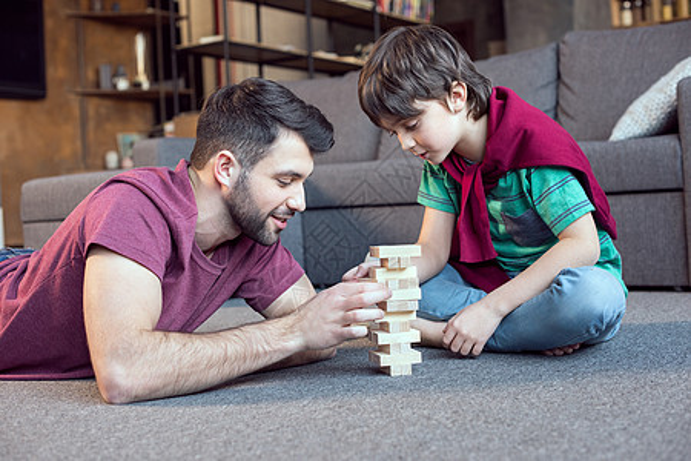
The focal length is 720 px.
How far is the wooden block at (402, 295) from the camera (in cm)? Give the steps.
Edge pixels: (390, 294), (421, 294)
Real size ≈ 5.3 cm
Size in the image = 421 - 390 = 31 px
Distance from the camera = focal length × real size / size in the image = 720 × 5.3 / 31 = 123.1 cm
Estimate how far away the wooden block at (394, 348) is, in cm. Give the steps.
Edge pixels: (375, 350), (412, 346)
Real size ≈ 6.3 cm
Size in the image = √((412 - 375)² + (350 - 346)²) = 37 px
Distance from the camera = focal length × real size / size in the image = 720 × 6.3 / 37 = 122.6 cm
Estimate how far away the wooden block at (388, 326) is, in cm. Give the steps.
Edge pixels: (370, 327), (410, 326)
Real size ≈ 7.0 cm
Size in the image = √((410 - 370)² + (327 - 326)²) = 40 px
Distance from the camera = focal length × real size / size in the image = 720 × 7.0 / 40 = 126.0 cm
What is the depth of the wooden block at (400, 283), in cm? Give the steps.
Edge pixels: (376, 281), (417, 279)
Real size ≈ 7.1 cm
Size in the image = √((417 - 376)² + (281 - 279)²) = 41 px
Distance from the camera = focal length × real size / size in the image = 720 × 7.1 / 41 = 124.7 cm
